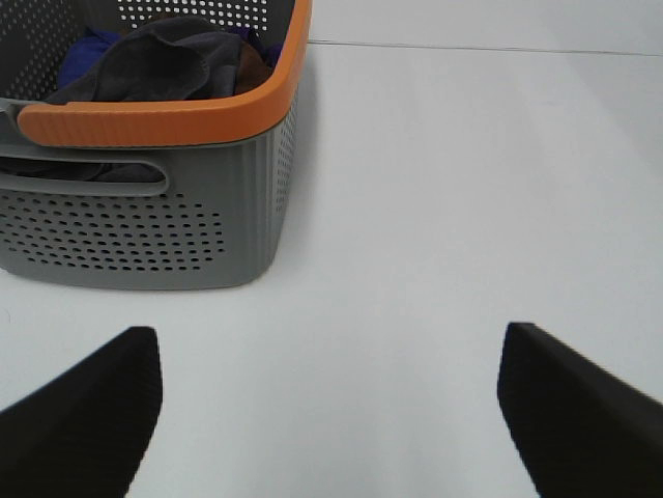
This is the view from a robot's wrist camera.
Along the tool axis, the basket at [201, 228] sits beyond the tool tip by 9.2in.
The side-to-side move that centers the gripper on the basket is 3.4in left.
